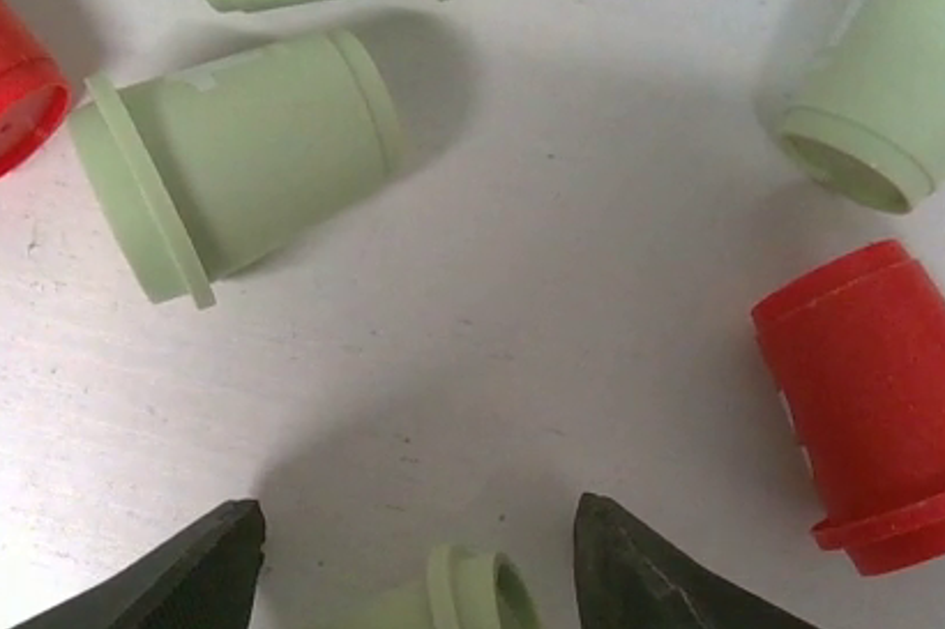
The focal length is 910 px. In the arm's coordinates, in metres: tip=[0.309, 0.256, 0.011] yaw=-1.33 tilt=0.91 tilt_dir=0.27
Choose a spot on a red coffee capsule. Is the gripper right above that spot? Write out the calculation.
Red coffee capsule: at (927, 457)
Going straight down, the gripper lands at: (387, 525)
Error right in the picture ≈ 0.076 m
Error up in the picture ≈ 0.011 m
Picture right, in the arm's axes = (cos(yaw), sin(yaw)) = (cos(-1.33), sin(-1.33)) = (0.238, -0.971)
Picture up, in the arm's axes = (-sin(yaw), cos(yaw)) = (0.971, 0.238)
Move = error right × picture right + error up × picture up = 0.076 × (0.238, -0.971) + 0.011 × (0.971, 0.238) = (0.029, -0.071) m
Target = tip + move = (0.309, 0.256) + (0.029, -0.071) = (0.338, 0.185) m
Length of the move = √(0.029² + (-0.071)²) = 0.077 m
Lined up (within 0.02 m)? 0.077 ≥ 0.02, so no
